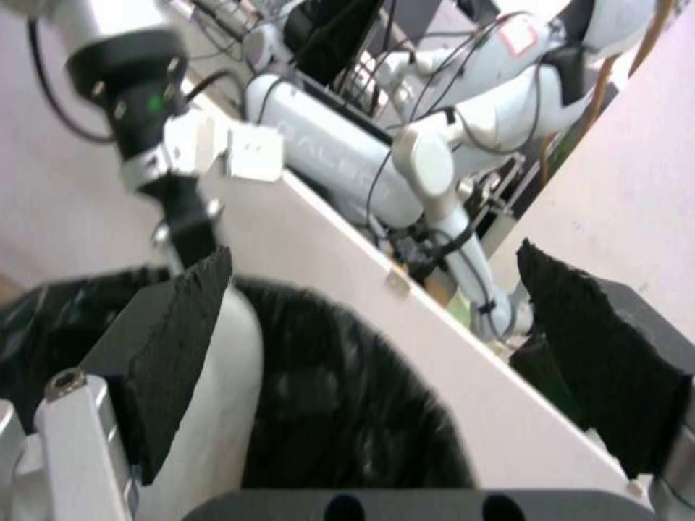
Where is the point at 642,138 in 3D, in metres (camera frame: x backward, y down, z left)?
(-1.331, -0.351, -1.122)

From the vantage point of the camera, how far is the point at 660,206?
1182mm

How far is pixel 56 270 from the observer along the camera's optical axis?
58.8 centimetres

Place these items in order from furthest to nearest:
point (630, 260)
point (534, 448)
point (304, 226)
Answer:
point (630, 260) → point (534, 448) → point (304, 226)

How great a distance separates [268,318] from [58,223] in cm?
50.1

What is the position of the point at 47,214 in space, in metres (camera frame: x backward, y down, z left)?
(-0.554, -0.056, 0.474)

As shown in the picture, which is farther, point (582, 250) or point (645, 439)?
point (582, 250)

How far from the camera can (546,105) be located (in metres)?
0.745

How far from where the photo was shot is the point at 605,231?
1.319 meters

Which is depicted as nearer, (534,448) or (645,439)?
(645,439)

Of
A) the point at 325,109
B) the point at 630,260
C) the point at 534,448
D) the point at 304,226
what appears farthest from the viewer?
the point at 630,260

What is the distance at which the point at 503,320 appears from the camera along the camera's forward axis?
83.2 centimetres

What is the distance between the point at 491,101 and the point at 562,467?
61.1 centimetres

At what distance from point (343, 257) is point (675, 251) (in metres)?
1.148

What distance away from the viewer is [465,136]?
0.758 metres

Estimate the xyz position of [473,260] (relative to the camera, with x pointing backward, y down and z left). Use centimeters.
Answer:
(-78.0, -0.2, -27.8)

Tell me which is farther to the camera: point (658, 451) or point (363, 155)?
point (363, 155)

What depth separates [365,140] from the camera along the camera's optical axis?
2.907 ft

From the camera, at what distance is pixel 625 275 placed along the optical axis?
1190 mm

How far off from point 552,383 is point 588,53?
768 mm

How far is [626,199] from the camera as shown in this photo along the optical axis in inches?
51.04

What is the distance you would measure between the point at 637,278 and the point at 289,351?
4.366 ft

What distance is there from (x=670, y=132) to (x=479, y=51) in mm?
898
